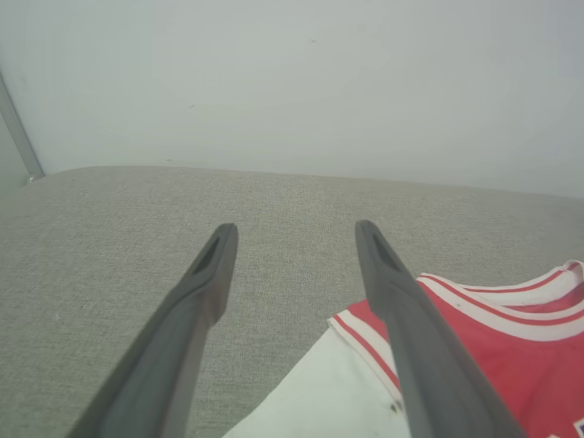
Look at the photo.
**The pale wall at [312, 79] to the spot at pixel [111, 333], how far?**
approximately 18.0 inches

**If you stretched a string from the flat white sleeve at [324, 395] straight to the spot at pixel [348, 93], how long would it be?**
approximately 18.4 inches

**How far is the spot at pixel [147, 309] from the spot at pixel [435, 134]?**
approximately 21.0 inches

